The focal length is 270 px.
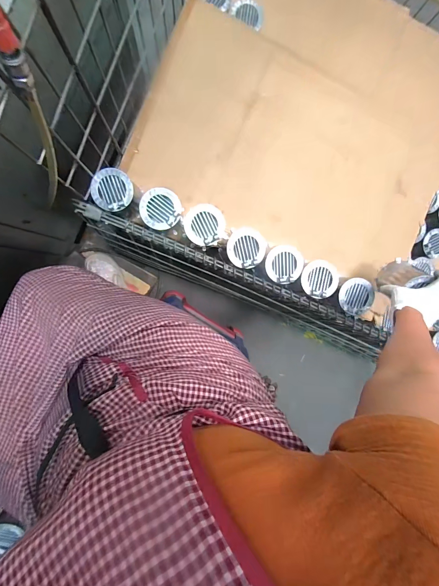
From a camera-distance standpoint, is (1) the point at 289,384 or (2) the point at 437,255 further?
(1) the point at 289,384

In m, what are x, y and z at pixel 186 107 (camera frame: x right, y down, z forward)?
(-0.083, -0.460, 0.675)

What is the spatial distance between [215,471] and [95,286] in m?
0.41

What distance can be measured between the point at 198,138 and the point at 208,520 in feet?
2.48

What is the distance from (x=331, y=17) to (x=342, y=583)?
1222 millimetres

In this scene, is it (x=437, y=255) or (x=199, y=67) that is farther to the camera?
(x=437, y=255)

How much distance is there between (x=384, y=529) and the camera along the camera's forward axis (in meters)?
0.13

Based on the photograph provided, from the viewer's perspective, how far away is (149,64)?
24.50 inches

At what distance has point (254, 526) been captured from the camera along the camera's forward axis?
15.1 centimetres

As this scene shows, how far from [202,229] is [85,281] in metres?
0.26

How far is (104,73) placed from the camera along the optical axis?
18.80 inches

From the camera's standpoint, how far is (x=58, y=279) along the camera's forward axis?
0.50m

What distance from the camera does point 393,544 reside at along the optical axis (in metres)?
0.13

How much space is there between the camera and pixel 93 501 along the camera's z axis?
0.755 ft

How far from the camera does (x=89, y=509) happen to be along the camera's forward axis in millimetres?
227

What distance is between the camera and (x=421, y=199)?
2.501ft

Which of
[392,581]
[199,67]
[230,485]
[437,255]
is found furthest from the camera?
[437,255]

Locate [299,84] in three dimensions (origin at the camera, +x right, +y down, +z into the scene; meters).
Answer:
(0.196, -0.511, 0.667)

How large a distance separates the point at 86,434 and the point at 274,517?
245 mm

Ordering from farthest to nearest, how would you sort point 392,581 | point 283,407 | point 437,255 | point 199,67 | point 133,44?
1. point 283,407
2. point 437,255
3. point 199,67
4. point 133,44
5. point 392,581

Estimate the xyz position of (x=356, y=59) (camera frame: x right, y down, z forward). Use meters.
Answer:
(0.423, -0.719, 0.837)

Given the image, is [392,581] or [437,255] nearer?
[392,581]

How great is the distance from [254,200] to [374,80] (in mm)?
560
